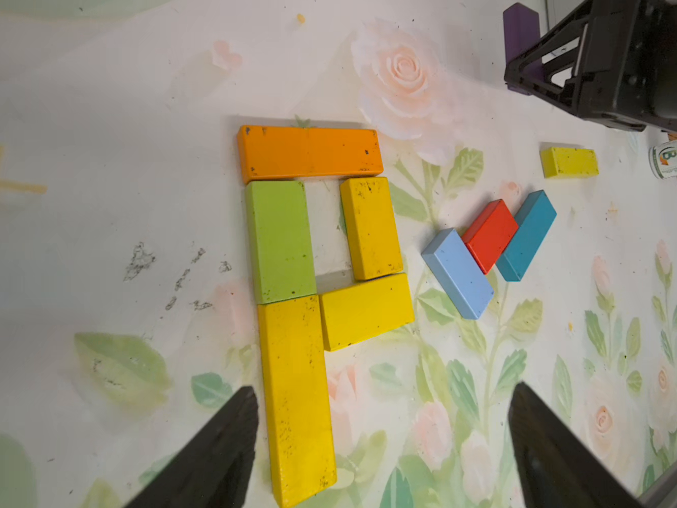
The forward distance from the fingertips along the gripper's pointing direction to the teal block at column 527, row 234 is 0.197 meters.
Relative to where the jaws point in the wrist view, the orange block at column 310, row 152 is 0.027 meters up.
The side offset from the fingertips to the long yellow block at column 297, row 399 works out to 0.046 meters to the left.
Between the red block at column 490, row 234 and the green block at column 280, row 241, the end-of-arm tool is nearest to the green block.
With respect to the gripper tips, the lateral displacement of the light blue block at column 457, row 273 is 0.050 meters to the right.
The left-right offset of the orange block at column 310, row 152 with respect to the end effector is 0.045 meters to the left.
